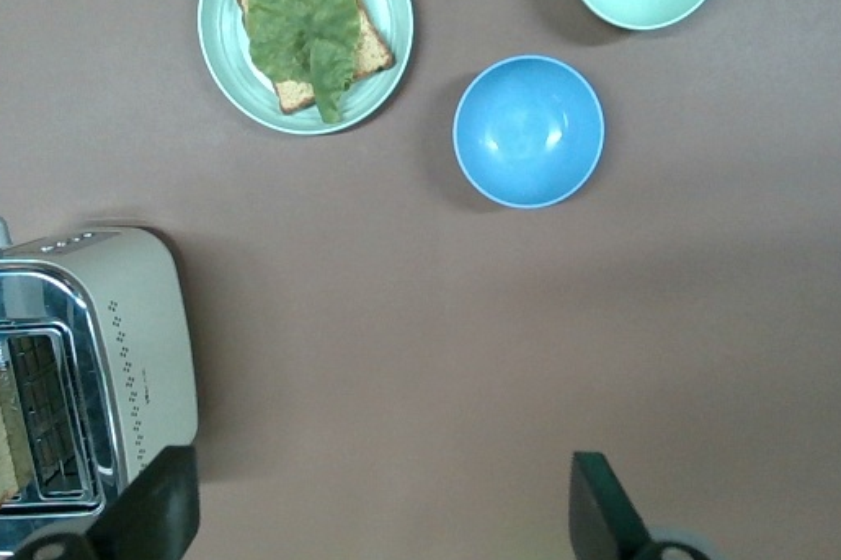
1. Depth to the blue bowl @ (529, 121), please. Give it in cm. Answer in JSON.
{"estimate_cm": 59.9}
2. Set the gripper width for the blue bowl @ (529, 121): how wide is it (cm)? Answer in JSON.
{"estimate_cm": 13.3}
